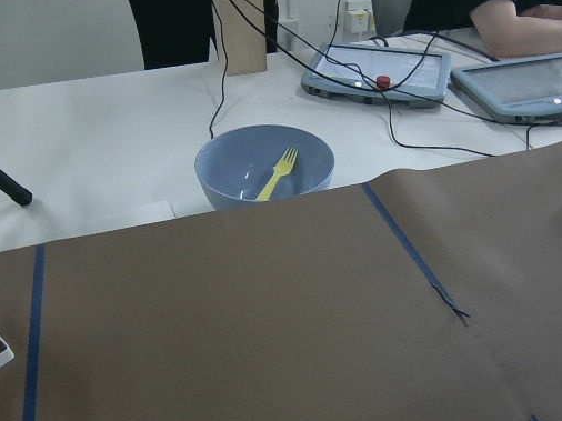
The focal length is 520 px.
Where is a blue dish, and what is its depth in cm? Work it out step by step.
Pixel: (263, 171)
Endpoints: (197, 176), (330, 149)
Size in the image = √((330 - 197)² + (176 - 149)²) = 136 px
Physical size ≈ 19.5 cm
Depth = focal length × physical size / size in the image = 520 × 19.5 / 136 = 74.6 cm
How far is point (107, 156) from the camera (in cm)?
90.2
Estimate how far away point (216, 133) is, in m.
0.954
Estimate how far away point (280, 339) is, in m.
0.491
